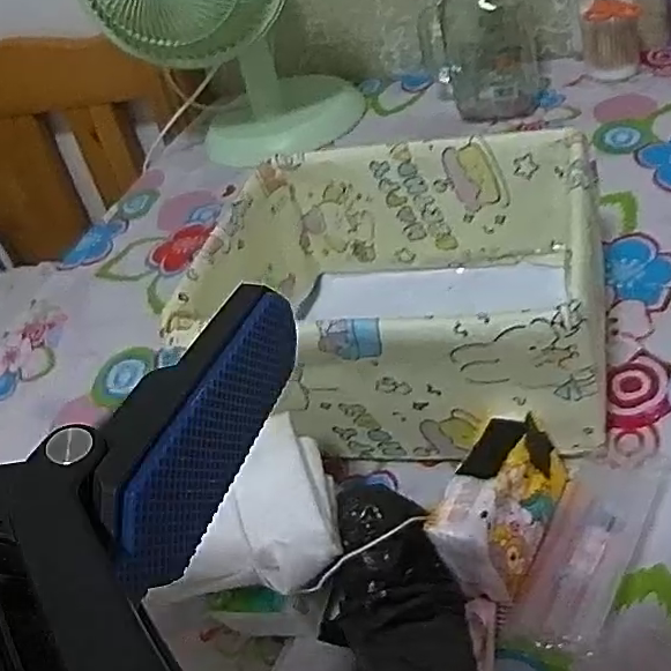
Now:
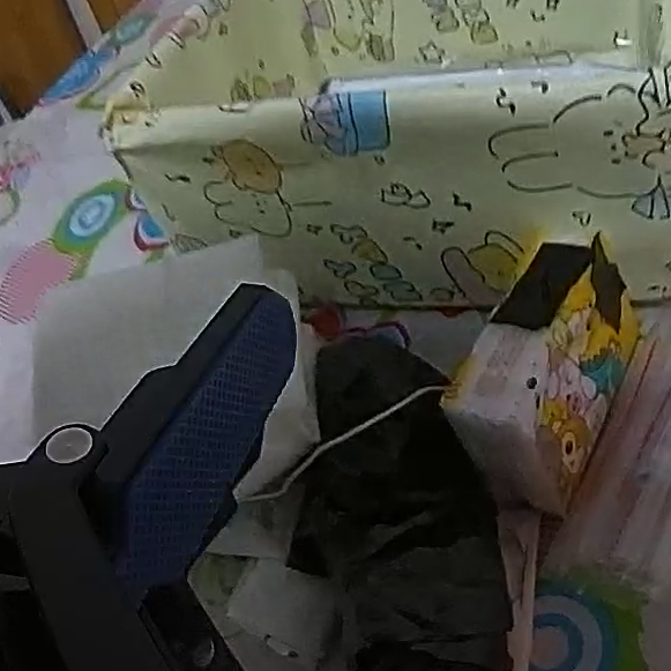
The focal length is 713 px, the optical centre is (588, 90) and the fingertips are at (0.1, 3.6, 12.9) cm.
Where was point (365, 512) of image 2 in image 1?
[374, 599]
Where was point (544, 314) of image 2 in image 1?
[492, 468]
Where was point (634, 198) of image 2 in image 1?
[555, 387]
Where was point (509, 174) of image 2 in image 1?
[466, 373]
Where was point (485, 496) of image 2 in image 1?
[456, 589]
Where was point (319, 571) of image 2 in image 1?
[342, 642]
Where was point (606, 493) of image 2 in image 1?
[539, 587]
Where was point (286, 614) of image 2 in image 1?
out of view
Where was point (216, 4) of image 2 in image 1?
[234, 224]
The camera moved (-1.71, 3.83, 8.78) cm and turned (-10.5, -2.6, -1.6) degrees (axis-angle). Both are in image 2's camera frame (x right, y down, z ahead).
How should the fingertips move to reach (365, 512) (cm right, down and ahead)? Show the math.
In image 1: (374, 599)
Lens distortion: too large to triangulate
Depth ≈ 14.8 cm
Right of the camera ≈ -5.5 cm
Down from the camera ≈ 10.4 cm
Offset = (right, down, depth) − fingertips = (-5.5, 10.4, 14.8) − (0.1, 3.6, 12.9) = (-5.6, 6.8, 1.9) cm
Would closing now pinch that exact spot? no
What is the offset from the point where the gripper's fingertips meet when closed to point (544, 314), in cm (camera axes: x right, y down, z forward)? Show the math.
In image 1: (492, 468)
Lens distortion: too large to triangulate
Depth ≈ 18.1 cm
Right of the camera ≈ -1.2 cm
Down from the camera ≈ 5.9 cm
Offset = (right, down, depth) − fingertips = (-1.2, 5.9, 18.1) − (0.1, 3.6, 12.9) = (-1.3, 2.3, 5.2) cm
Would closing now pinch that exact spot? no
